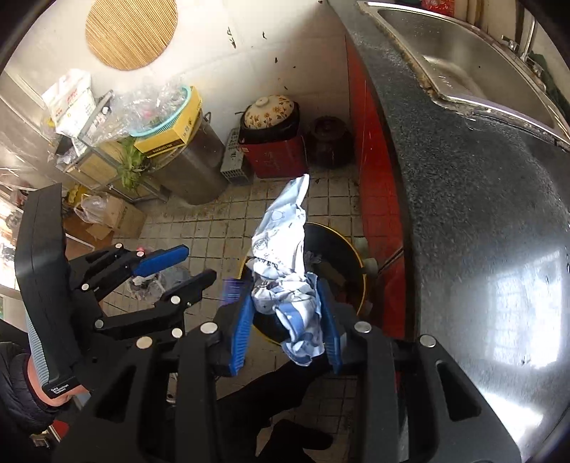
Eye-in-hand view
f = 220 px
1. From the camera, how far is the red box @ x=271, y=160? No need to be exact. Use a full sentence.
The depth of the red box @ x=271, y=160 is 93 cm.
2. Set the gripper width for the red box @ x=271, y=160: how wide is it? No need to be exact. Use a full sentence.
The estimated width of the red box @ x=271, y=160 is 25 cm.
